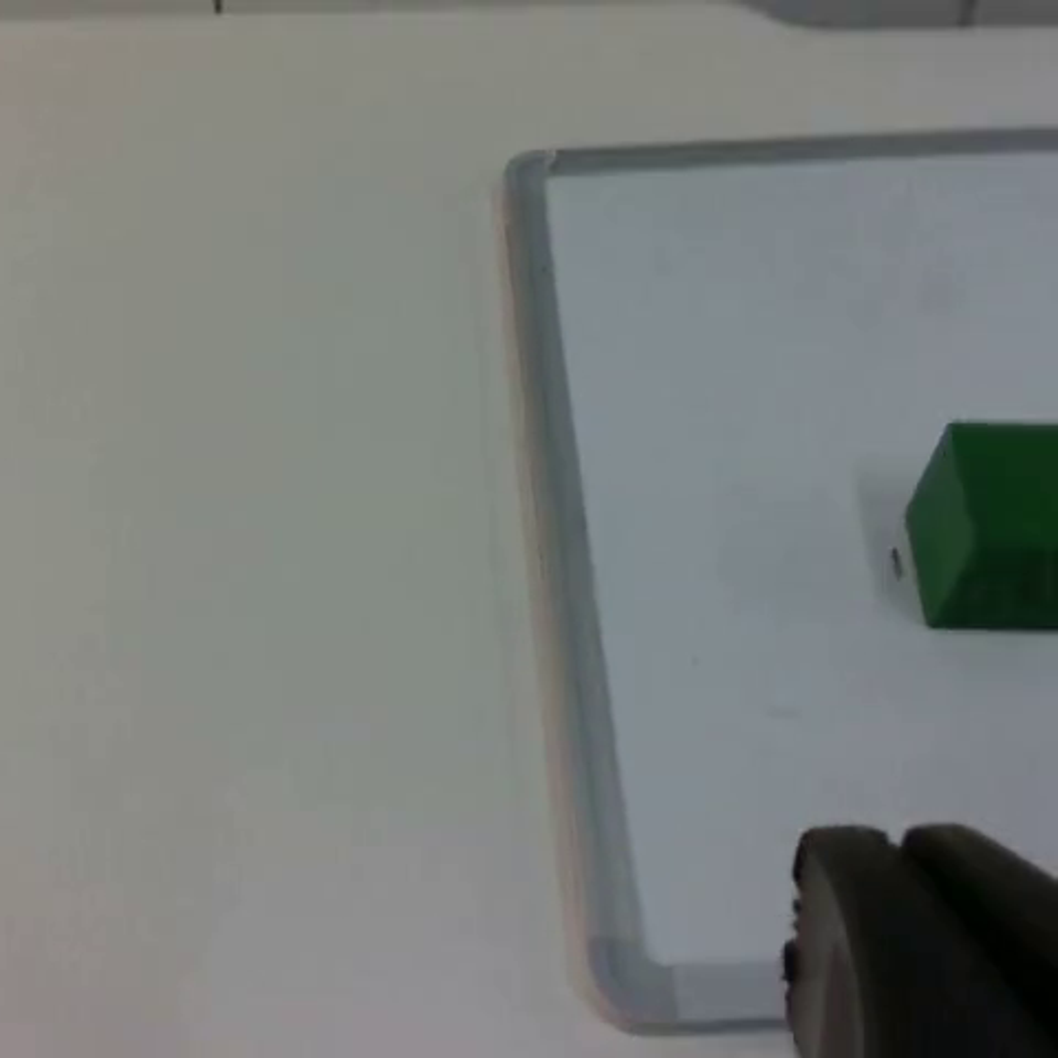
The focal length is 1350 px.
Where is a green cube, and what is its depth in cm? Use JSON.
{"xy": [981, 512], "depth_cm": 42.6}
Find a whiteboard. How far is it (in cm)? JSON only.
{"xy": [761, 325], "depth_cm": 55.9}
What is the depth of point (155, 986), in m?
0.40
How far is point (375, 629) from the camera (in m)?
0.47
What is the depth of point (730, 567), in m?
0.49
